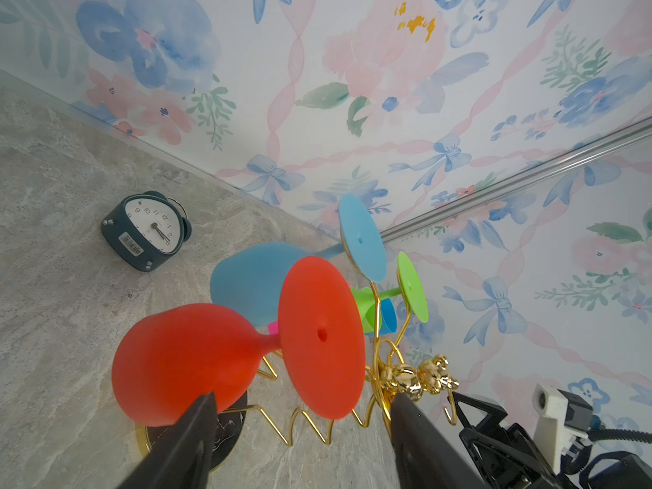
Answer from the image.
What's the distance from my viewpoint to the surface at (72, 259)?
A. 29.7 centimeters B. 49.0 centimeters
A.
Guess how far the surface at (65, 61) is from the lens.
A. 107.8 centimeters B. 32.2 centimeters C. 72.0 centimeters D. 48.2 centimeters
B.
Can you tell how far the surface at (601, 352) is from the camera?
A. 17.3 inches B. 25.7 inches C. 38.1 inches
B.
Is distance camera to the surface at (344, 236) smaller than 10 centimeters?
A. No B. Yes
A.
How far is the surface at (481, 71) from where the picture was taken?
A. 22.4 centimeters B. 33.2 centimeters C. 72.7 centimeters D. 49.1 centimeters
D.
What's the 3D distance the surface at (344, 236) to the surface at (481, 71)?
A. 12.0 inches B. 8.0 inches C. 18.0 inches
C.
